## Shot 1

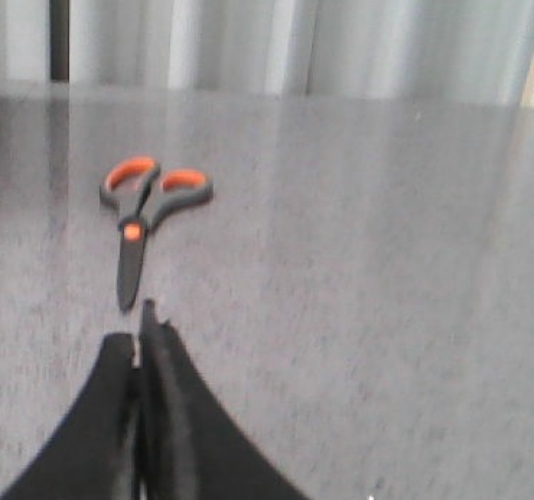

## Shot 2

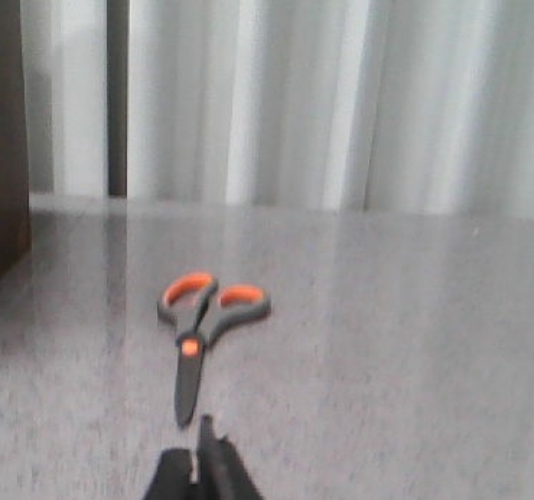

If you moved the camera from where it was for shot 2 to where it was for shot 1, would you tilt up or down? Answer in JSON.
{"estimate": "down"}
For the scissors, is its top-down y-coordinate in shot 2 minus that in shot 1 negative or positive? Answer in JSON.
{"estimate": "positive"}
